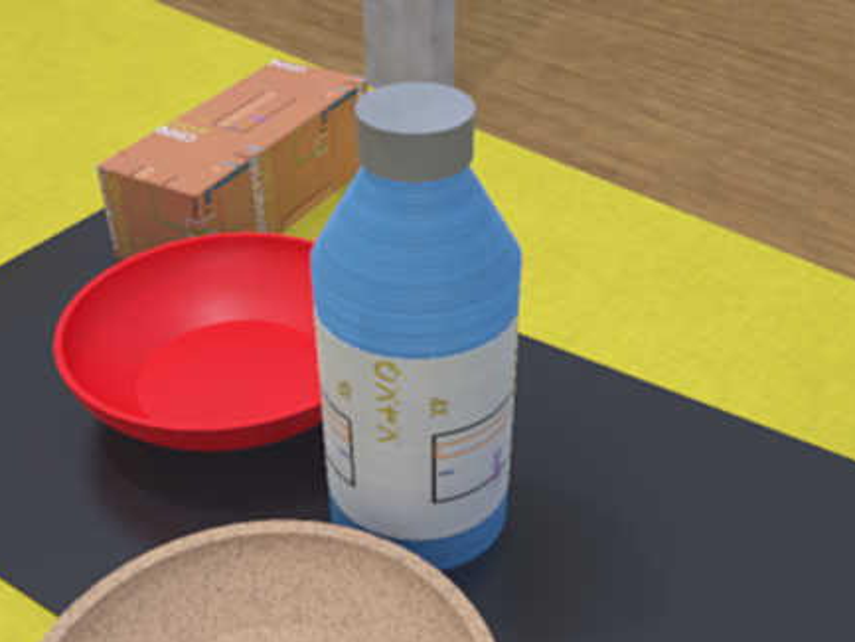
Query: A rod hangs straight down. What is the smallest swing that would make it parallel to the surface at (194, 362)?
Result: approx. 90°
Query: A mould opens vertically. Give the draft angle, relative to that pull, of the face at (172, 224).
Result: approx. 0°
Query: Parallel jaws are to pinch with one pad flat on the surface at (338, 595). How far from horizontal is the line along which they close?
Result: approx. 53°
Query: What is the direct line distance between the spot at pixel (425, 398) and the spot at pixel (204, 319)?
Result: approx. 6.7 inches
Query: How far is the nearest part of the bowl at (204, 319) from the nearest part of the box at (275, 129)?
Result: approx. 0.2 inches
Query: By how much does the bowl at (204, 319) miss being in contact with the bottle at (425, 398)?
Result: approx. 0.2 inches
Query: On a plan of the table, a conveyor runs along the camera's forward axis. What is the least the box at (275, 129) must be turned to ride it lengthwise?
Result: approx. 29°
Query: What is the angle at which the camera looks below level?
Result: approx. 36°
